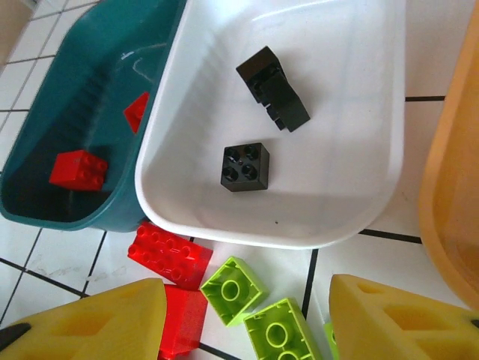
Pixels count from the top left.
The way the white container at 334,169 must go, vertically in the frame, to land at the green lego at 233,290 is down.
Pushing the green lego at 233,290 to the teal container at 110,59 moves it, in depth from the camera, farther
the white container at 334,169 is the destination; in depth from the camera, the teal container at 110,59 goes closer
In the photo, the white container at 334,169 appears, relative to the green lego at 233,290, more to the right.
Vertical direction of the white container at 334,169 from the teal container at 110,59 in the frame: down
The horizontal direction the green lego at 233,290 must move in the image to reach the teal container at 110,59 is left.
